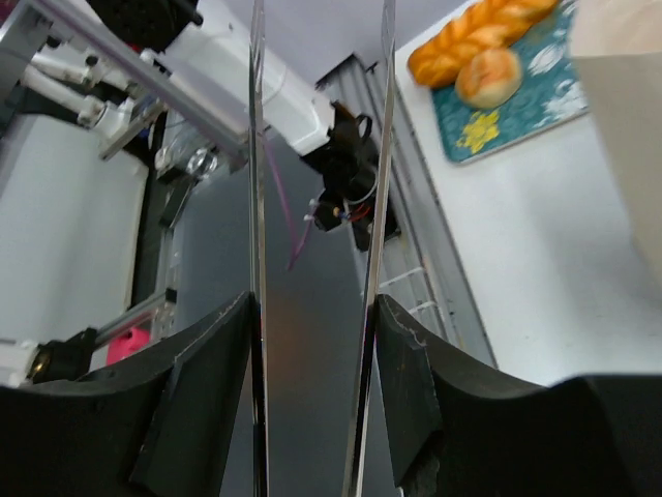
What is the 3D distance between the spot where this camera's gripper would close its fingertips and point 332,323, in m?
0.426

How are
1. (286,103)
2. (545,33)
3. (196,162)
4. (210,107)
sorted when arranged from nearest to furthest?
(286,103), (545,33), (210,107), (196,162)

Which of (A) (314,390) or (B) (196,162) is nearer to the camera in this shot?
(A) (314,390)

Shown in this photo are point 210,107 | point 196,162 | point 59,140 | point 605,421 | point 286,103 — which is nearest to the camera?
point 605,421

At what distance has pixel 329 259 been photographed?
0.620m

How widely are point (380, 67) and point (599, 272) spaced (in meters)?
0.543

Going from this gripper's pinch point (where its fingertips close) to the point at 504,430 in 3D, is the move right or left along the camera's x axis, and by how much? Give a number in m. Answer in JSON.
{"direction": "right", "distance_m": 0.026}

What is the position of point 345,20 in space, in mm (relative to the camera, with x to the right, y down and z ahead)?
(27, -424, 728)

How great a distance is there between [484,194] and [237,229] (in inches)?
18.93

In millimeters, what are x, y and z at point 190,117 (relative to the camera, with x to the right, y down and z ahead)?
(-268, -261, 769)

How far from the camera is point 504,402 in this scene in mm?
42

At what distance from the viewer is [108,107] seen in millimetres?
1259

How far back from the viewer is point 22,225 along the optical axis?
1.486 metres

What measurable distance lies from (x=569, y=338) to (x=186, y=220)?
81.0 centimetres

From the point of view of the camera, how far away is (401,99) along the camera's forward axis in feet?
2.205

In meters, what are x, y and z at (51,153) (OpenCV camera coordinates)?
(-1.133, -0.407, 1.619)

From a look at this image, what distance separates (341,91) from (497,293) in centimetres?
51.1

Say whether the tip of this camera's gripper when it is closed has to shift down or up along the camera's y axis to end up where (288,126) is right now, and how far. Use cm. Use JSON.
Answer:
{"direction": "up", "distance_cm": 16.8}

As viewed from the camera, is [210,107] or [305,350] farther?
[210,107]

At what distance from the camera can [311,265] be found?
0.638 metres

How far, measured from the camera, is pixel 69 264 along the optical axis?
5.212 feet

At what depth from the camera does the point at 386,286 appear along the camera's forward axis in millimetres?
542

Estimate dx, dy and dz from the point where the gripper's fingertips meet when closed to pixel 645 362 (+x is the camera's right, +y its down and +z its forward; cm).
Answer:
(27.7, 7.7, 19.6)

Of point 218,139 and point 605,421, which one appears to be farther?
point 218,139

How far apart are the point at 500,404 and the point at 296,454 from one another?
53.9 cm

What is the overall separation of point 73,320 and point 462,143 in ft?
5.219

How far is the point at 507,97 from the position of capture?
1.723 feet
